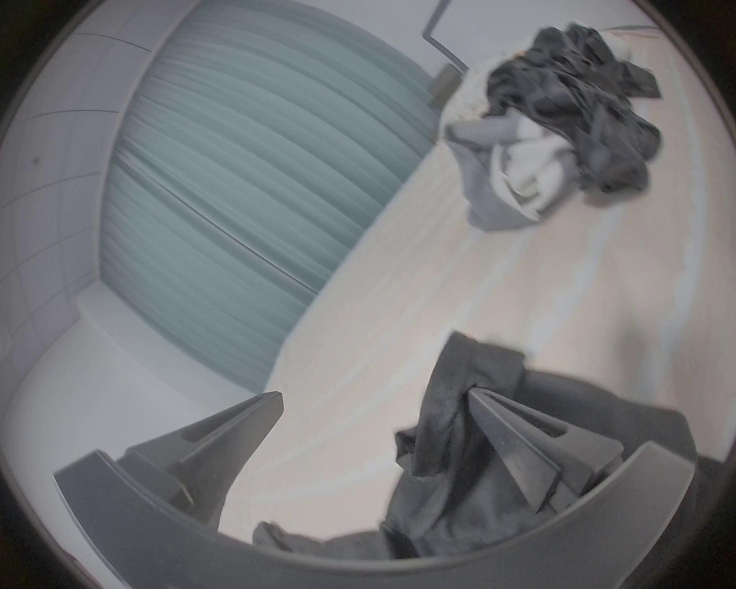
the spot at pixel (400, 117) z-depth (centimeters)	100.6
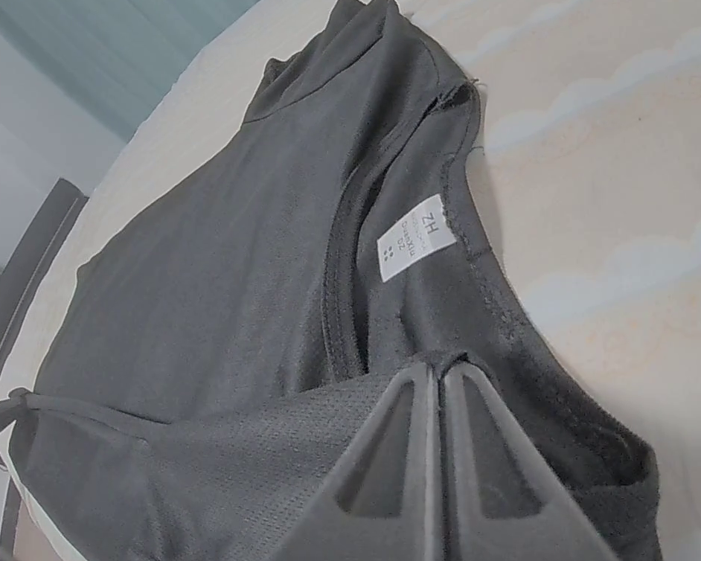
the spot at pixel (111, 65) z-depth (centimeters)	181.5
